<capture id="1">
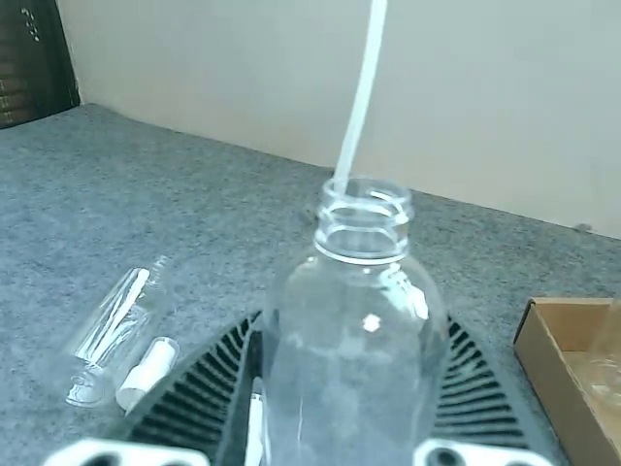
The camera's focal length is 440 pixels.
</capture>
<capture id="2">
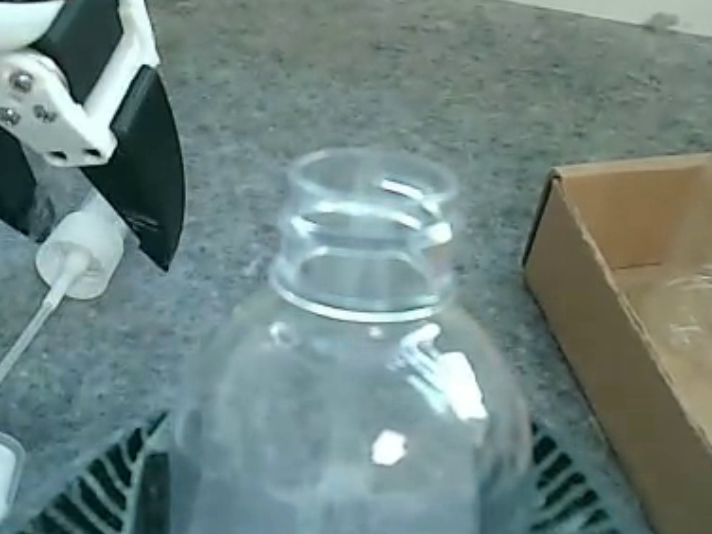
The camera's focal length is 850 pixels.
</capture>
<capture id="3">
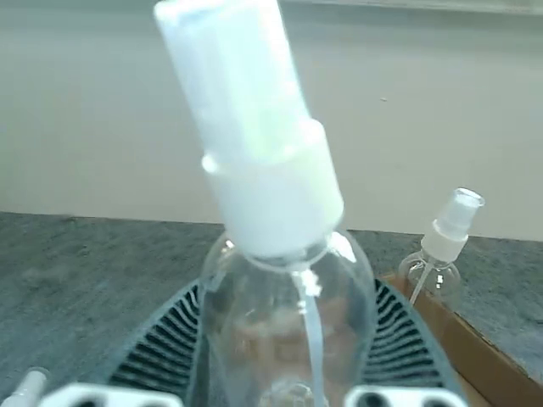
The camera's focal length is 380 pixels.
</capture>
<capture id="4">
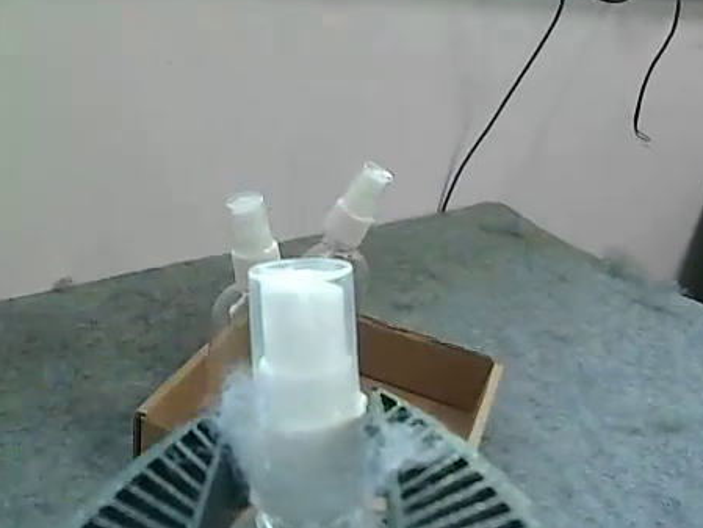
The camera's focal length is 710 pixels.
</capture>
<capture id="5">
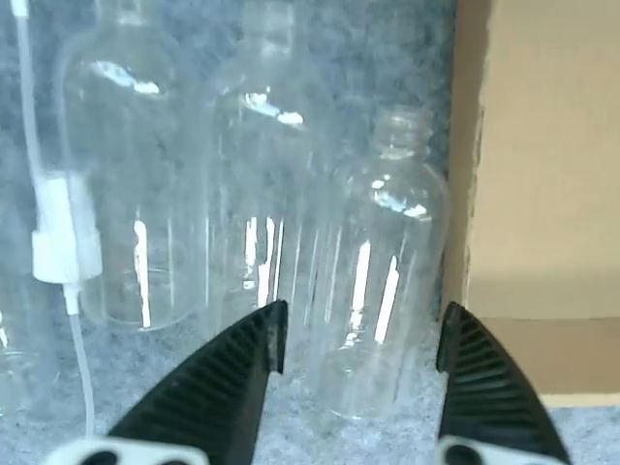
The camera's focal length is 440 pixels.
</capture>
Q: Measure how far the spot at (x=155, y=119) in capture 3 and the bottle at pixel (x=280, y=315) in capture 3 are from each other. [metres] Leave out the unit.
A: 0.346
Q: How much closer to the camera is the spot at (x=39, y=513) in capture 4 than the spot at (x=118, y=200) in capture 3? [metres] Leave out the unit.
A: 0.129
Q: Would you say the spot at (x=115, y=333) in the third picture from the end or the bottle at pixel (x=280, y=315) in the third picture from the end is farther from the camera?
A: spot at (x=115, y=333) in the third picture from the end
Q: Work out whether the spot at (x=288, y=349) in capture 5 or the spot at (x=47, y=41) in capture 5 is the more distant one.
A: spot at (x=288, y=349) in capture 5
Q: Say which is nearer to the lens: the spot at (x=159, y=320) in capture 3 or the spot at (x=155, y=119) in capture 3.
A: spot at (x=159, y=320) in capture 3
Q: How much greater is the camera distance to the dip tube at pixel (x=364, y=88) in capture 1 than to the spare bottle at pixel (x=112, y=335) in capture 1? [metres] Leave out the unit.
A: 0.201
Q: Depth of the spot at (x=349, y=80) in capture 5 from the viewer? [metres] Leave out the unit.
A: 0.150
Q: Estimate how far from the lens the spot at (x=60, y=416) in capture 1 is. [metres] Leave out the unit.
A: 0.236
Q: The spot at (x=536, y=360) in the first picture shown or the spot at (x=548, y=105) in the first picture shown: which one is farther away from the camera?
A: spot at (x=548, y=105) in the first picture shown
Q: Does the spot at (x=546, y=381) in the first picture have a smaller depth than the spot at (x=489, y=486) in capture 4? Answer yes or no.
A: No
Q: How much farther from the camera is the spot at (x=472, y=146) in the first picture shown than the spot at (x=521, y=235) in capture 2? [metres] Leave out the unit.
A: 0.134
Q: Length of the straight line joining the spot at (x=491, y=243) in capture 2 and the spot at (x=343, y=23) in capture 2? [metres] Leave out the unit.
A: 0.155
